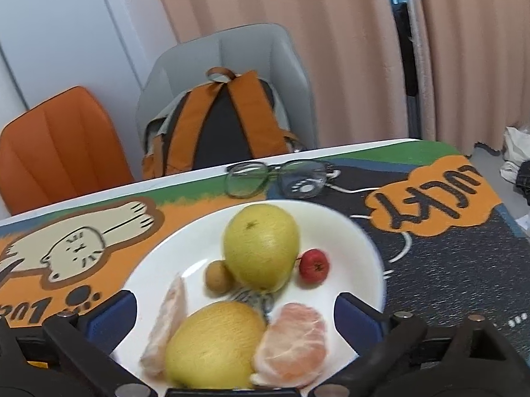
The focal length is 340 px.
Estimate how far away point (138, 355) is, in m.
0.22
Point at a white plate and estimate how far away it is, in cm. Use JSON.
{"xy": [364, 241], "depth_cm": 23.6}
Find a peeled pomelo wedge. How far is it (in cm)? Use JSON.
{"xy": [291, 339], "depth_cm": 18.6}
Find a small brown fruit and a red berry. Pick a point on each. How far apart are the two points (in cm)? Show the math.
Small brown fruit: pixel (217, 276), depth ≈ 27.3 cm
Red berry: pixel (314, 267), depth ≈ 25.0 cm
Difference across the image ≈ 7.5 cm
Depth difference = 27.3 − 25.0 = 2.3 cm
Straight-line distance = √(difference across the image² + depth difference²) = √(7.5² + 2.3²) = 7.8 cm
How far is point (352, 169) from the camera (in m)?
0.39
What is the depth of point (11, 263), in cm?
46.1
